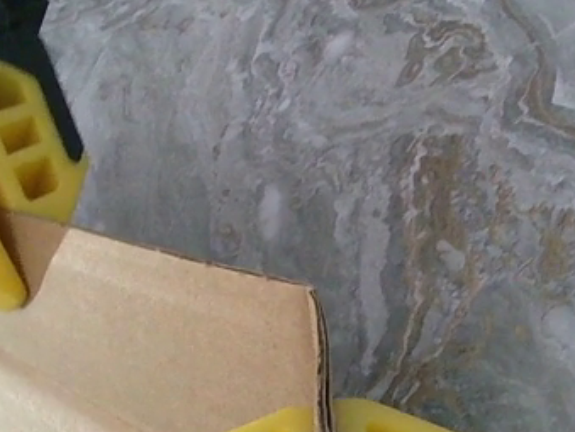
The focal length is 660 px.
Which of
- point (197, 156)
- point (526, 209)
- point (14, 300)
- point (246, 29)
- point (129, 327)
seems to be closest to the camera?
point (129, 327)

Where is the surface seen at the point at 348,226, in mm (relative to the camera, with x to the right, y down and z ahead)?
(28, 4, 299)

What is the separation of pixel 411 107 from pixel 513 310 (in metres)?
0.120

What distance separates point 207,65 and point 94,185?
4.06 inches

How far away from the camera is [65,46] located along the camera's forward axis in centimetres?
53.2

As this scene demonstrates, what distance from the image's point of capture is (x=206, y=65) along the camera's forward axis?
1.389 feet

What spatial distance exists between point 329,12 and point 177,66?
0.111 metres

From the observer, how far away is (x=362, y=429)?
0.082 meters

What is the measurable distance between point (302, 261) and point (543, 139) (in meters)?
0.117

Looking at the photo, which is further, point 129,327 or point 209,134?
point 209,134

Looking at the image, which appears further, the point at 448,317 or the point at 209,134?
the point at 209,134

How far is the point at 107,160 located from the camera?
417 mm

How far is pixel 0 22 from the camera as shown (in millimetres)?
178

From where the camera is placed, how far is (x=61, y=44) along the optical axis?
53.7 centimetres

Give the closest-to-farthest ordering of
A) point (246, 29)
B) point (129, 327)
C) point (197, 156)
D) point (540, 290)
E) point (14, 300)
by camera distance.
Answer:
point (129, 327), point (14, 300), point (540, 290), point (197, 156), point (246, 29)

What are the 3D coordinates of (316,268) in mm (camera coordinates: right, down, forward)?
(13, 23, 294)

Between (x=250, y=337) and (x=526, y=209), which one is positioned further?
(x=526, y=209)

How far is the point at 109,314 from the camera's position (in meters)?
0.158

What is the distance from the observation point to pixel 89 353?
6.51 inches

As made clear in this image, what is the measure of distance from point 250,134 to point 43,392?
209mm

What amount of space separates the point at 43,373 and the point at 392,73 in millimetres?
229

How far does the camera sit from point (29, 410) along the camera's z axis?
7.40 inches

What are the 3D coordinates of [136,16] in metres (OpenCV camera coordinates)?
(-0.115, -0.153, 0.504)
